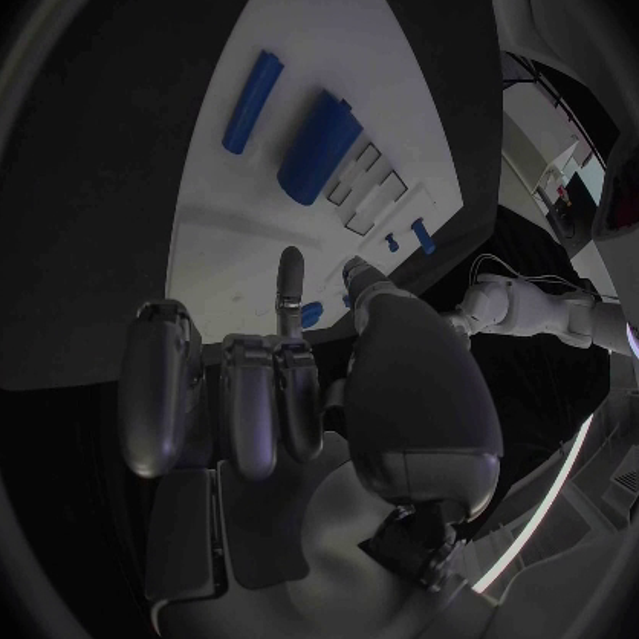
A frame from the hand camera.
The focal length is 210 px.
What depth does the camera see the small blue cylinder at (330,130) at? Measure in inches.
approx. 4.0 inches
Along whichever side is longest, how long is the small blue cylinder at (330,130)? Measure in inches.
approx. 2.3 inches
